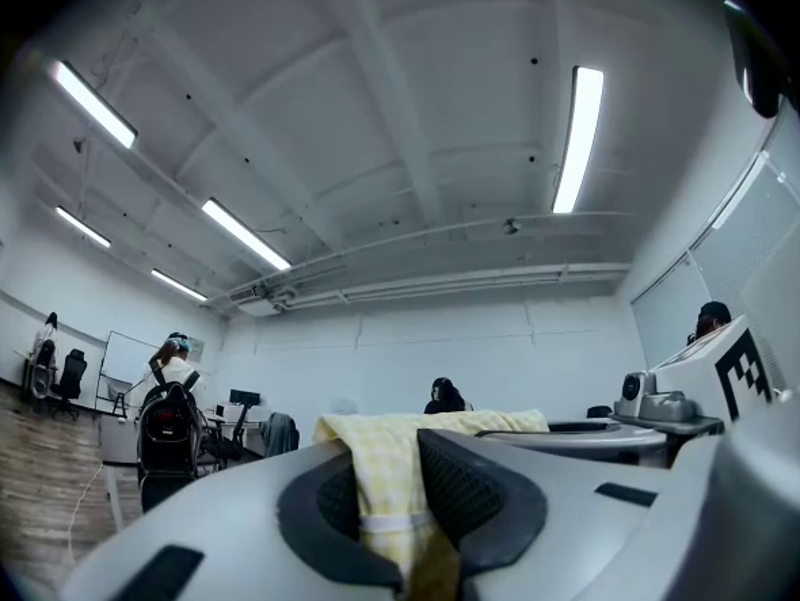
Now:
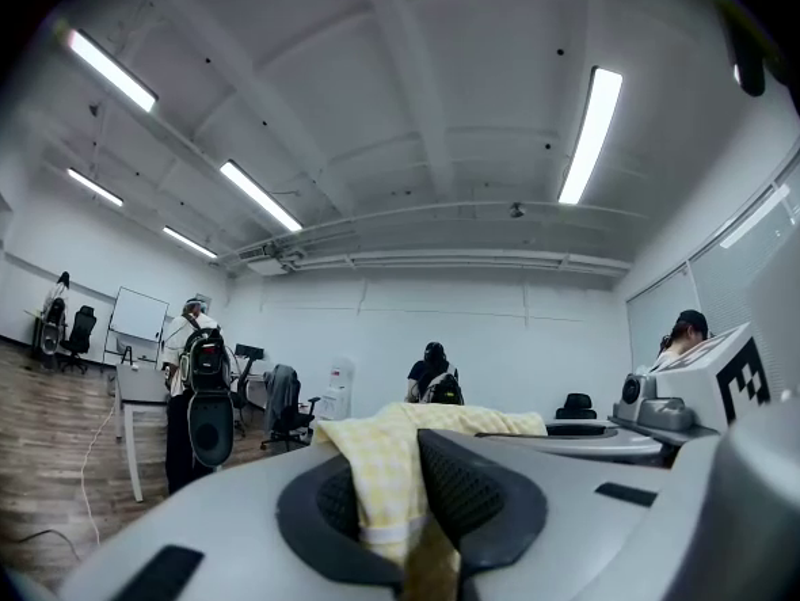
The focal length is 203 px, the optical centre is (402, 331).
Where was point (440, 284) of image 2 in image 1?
[438, 311]
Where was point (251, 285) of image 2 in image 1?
[244, 327]
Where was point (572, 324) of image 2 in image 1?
[580, 336]
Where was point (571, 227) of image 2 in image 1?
[566, 236]
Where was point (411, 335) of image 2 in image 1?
[413, 369]
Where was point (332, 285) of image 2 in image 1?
[327, 322]
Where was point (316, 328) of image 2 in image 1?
[313, 369]
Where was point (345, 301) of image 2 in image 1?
[341, 339]
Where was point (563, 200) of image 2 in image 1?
[557, 210]
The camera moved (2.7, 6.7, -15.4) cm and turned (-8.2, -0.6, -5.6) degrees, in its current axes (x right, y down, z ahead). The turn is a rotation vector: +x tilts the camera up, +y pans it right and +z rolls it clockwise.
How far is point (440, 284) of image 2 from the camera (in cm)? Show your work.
In image 1: (438, 311)
Lens distortion: small
With the camera's turn undone = (438, 311) rotated by (8.2, 0.6, 5.6) degrees = (444, 285)
Disparity in x = 444 - 440 = 4 px, too small to triangulate
Estimated depth: about 283.6 cm
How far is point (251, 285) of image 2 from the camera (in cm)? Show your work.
In image 1: (244, 327)
Lens distortion: too large to triangulate
Estimated depth: about 408.2 cm
